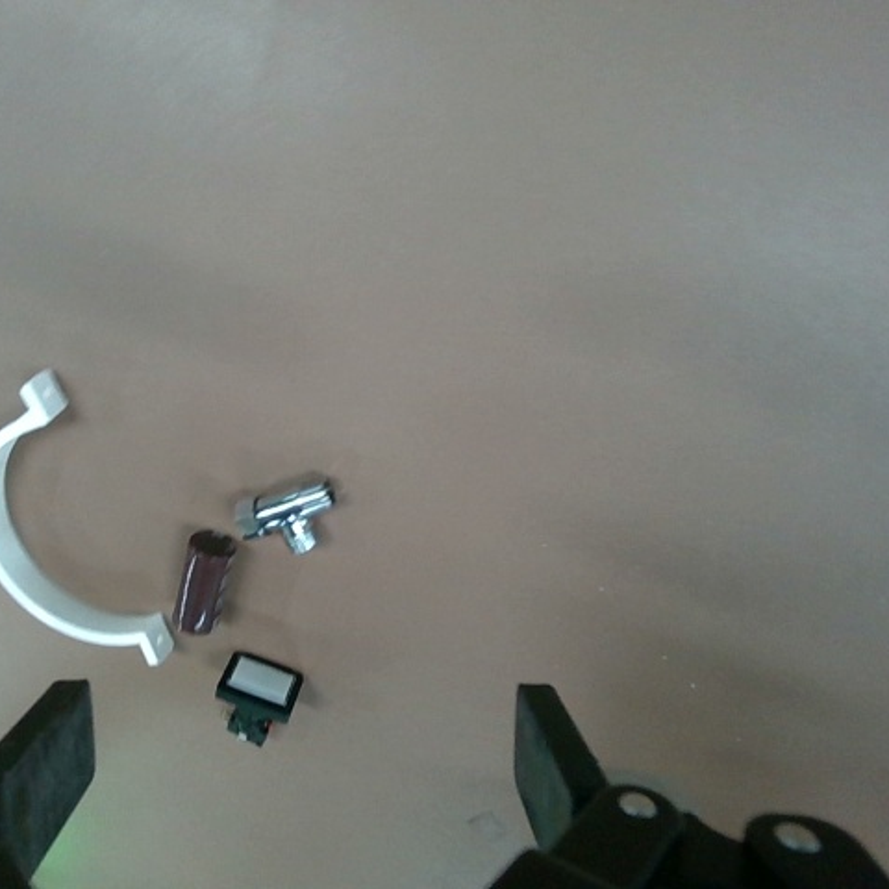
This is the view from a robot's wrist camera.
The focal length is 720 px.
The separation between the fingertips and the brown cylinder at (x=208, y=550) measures 28.0 centimeters.
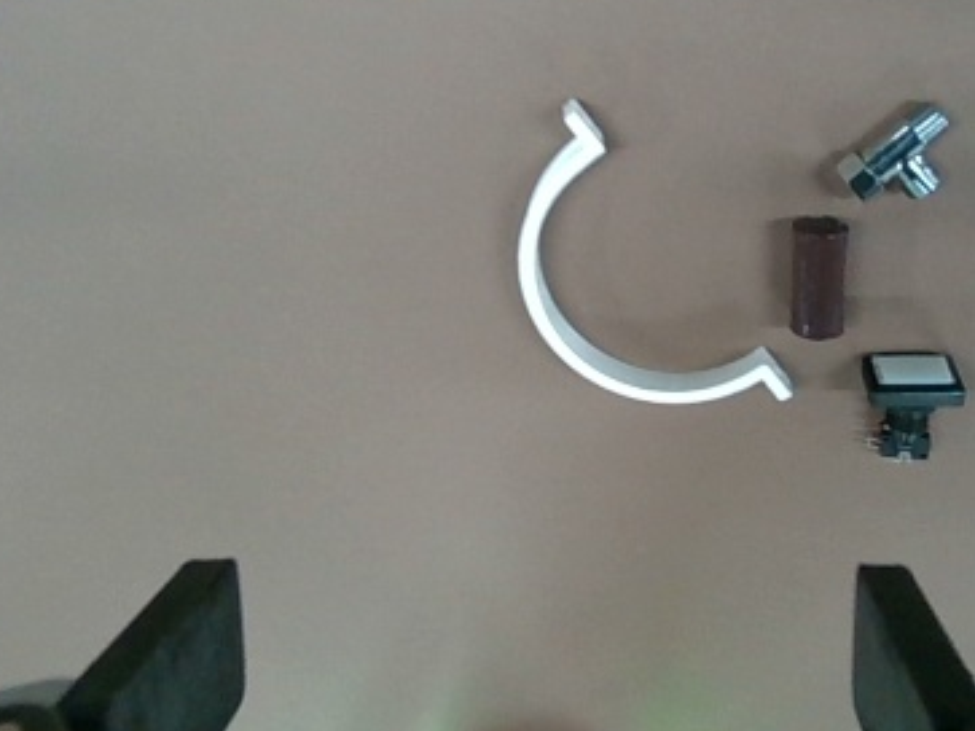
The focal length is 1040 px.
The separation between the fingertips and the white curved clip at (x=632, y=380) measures 41.7 centimeters.
